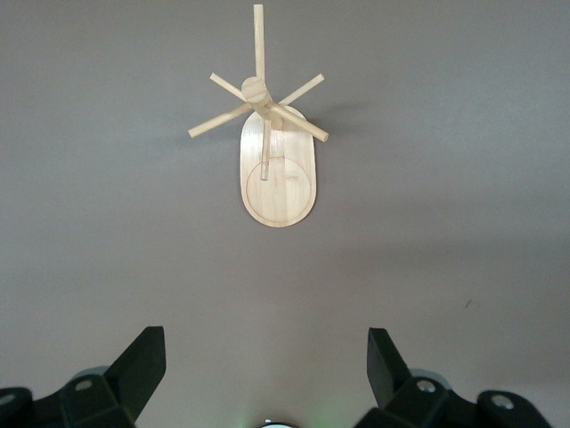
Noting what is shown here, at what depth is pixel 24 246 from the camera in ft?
2.131

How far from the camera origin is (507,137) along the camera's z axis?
1.914 ft

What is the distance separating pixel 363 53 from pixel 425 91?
0.121m

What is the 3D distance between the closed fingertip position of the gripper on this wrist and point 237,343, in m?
0.545

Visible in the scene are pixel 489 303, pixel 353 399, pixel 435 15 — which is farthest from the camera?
pixel 353 399

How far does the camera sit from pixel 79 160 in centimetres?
61.6

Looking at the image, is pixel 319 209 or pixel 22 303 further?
pixel 22 303

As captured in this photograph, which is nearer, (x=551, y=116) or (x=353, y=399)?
(x=551, y=116)

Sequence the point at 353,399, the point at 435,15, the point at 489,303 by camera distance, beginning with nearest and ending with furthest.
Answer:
the point at 435,15
the point at 489,303
the point at 353,399

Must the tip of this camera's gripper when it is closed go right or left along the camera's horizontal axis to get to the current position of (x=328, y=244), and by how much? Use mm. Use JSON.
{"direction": "right", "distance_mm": 84}

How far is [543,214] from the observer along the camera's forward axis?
0.604m

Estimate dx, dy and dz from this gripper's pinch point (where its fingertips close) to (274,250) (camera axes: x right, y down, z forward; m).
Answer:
(-0.014, -0.003, 0.470)

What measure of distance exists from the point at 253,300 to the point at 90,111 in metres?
0.447

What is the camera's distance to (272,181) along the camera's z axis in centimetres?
60.5

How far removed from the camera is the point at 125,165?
615mm

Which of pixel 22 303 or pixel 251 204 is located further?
pixel 22 303

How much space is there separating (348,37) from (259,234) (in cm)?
36.7

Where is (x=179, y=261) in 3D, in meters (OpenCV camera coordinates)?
(-0.203, 0.082, 0.645)

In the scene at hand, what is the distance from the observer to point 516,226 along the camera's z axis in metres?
0.609

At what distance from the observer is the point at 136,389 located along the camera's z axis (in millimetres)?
123

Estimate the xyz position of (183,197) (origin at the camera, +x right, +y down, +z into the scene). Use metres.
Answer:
(-0.189, -0.037, 0.622)

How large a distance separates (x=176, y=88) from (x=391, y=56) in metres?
0.364

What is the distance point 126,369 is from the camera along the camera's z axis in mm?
116

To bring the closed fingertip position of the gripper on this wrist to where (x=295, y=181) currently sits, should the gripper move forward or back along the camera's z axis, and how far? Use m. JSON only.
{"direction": "forward", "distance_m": 0.438}

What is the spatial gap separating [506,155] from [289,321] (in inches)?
19.11

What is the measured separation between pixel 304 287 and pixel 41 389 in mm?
585

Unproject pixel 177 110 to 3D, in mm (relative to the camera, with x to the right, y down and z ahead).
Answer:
(-190, -186, 593)
